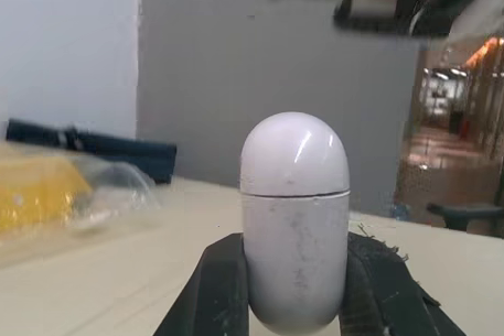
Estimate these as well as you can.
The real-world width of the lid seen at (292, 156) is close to 2.0 cm.
